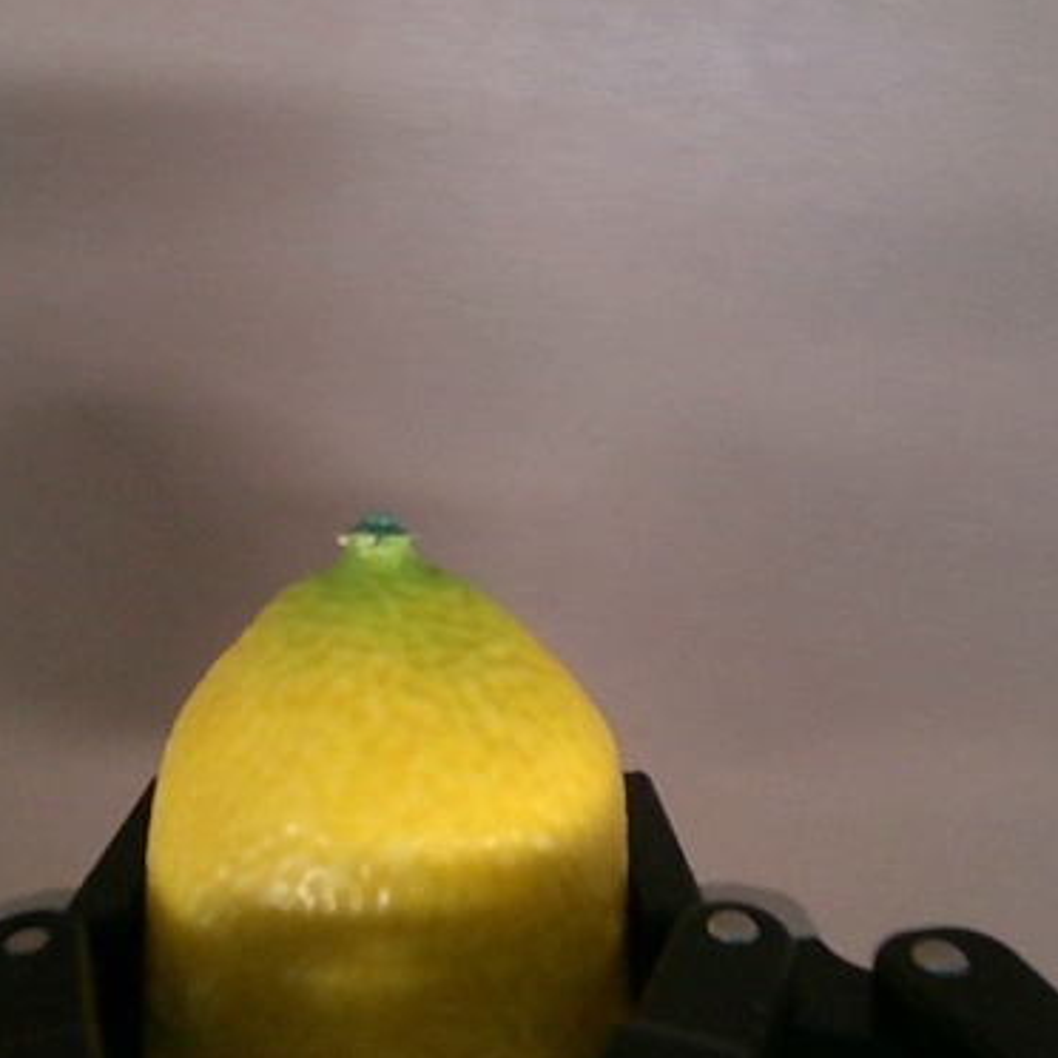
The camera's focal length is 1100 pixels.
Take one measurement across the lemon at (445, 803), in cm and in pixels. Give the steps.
Actual span ≈ 5.4 cm
Edge pixels: (155, 803), (621, 803)
Span in pixels = 621 - 155 = 466 px
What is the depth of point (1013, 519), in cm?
27.5
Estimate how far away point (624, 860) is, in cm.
12.7
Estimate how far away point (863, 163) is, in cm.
24.6
